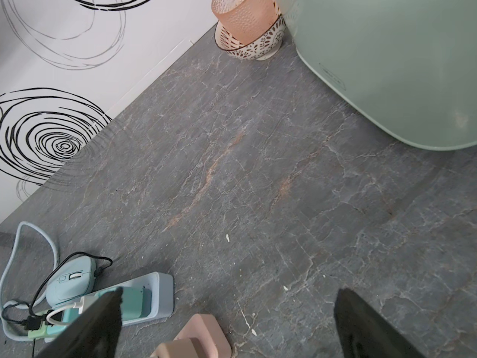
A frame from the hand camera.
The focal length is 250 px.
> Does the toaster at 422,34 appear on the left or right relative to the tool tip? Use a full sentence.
In this image, the toaster at 422,34 sits on the gripper's right.
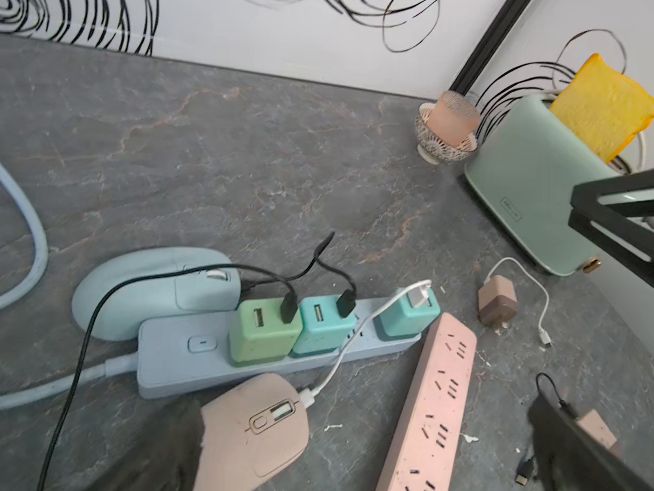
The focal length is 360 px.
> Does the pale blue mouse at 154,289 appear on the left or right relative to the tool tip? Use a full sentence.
In this image, the pale blue mouse at 154,289 sits on the gripper's left.
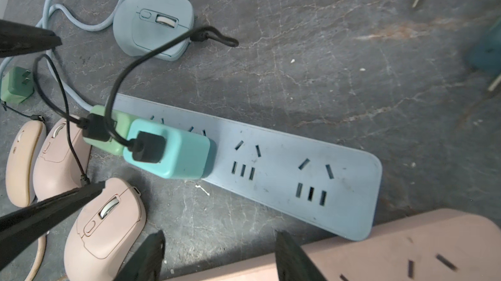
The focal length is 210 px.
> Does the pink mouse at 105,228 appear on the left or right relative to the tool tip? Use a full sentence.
In this image, the pink mouse at 105,228 sits on the gripper's left.
